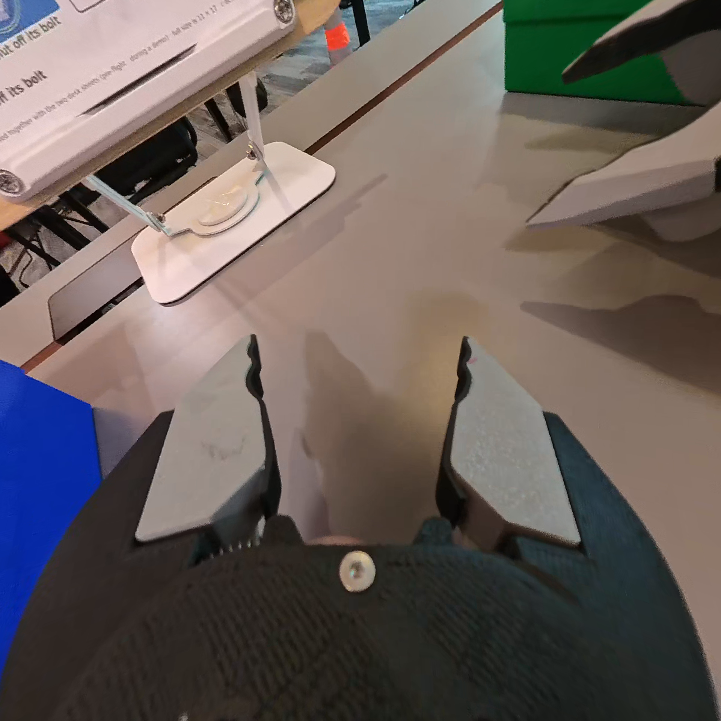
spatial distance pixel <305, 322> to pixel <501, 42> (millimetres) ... 414
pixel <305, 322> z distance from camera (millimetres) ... 229
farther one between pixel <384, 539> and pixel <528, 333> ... pixel <528, 333>
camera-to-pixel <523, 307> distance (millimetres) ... 183
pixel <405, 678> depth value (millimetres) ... 39
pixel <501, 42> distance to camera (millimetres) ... 350
